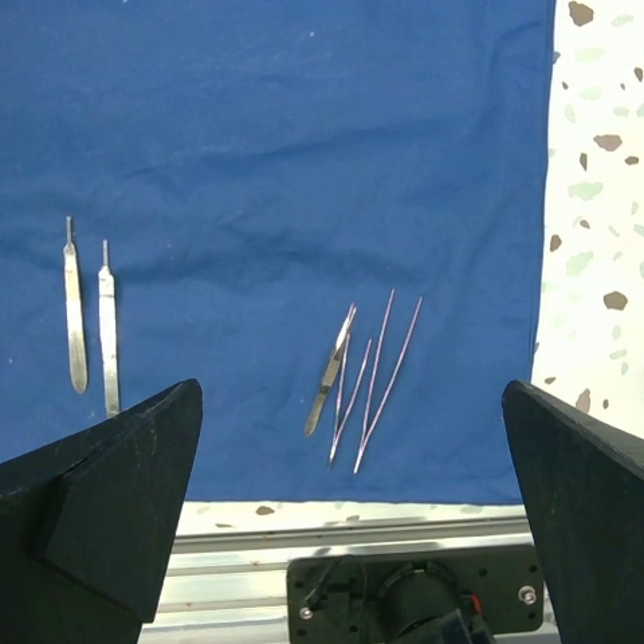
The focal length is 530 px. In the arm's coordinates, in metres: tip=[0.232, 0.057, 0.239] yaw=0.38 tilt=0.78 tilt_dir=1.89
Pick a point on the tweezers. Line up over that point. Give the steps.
Tweezers: at (336, 358)
Going straight down, the gripper lands at: (334, 325)
Error right in the picture: about 0.001 m
Error up in the picture: about -0.023 m
Picture right, in the arm's axes = (cos(yaw), sin(yaw)) = (cos(0.38), sin(0.38)) = (0.929, 0.371)
Picture up, in the arm's axes = (-sin(yaw), cos(yaw)) = (-0.371, 0.929)
Move = error right * picture right + error up * picture up = 0.001 * (0.929, 0.371) + (-0.023) * (-0.371, 0.929) = (0.009, -0.021) m
Goal = tip + move = (0.232, 0.057) + (0.009, -0.021) = (0.241, 0.036) m
Distance to move = sqrt(0.009^2 + (-0.021)^2) = 0.023 m
Already lined up (within 0.02 m)? 0.023 >= 0.02, so no
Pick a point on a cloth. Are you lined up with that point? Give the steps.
Cloth: at (279, 161)
Going straight down, the gripper lands at: (334, 325)
Error right in the picture: about -0.036 m
Error up in the picture: about 0.110 m
Picture right, in the arm's axes = (cos(yaw), sin(yaw)) = (cos(0.38), sin(0.38)) = (0.929, 0.371)
Picture up, in the arm's axes = (-sin(yaw), cos(yaw)) = (-0.371, 0.929)
Move = error right * picture right + error up * picture up = -0.036 * (0.929, 0.371) + 0.110 * (-0.371, 0.929) = (-0.074, 0.089) m
Goal = tip + move = (0.232, 0.057) + (-0.074, 0.089) = (0.158, 0.146) m
Distance to move = sqrt((-0.074)^2 + 0.089^2) = 0.116 m
Lined up (within 0.02 m)? 0.116 >= 0.02, so no
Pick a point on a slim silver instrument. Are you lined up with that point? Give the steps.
Slim silver instrument: at (70, 258)
Going straight down, the gripper lands at: (334, 325)
Error right in the picture: about -0.175 m
Error up in the picture: about 0.046 m
Picture right, in the arm's axes = (cos(yaw), sin(yaw)) = (cos(0.38), sin(0.38)) = (0.929, 0.371)
Picture up, in the arm's axes = (-sin(yaw), cos(yaw)) = (-0.371, 0.929)
Move = error right * picture right + error up * picture up = -0.175 * (0.929, 0.371) + 0.046 * (-0.371, 0.929) = (-0.180, -0.022) m
Goal = tip + move = (0.232, 0.057) + (-0.180, -0.022) = (0.052, 0.035) m
Distance to move = sqrt((-0.180)^2 + (-0.022)^2) = 0.181 m
Lined up (within 0.02 m)? 0.181 >= 0.02, so no
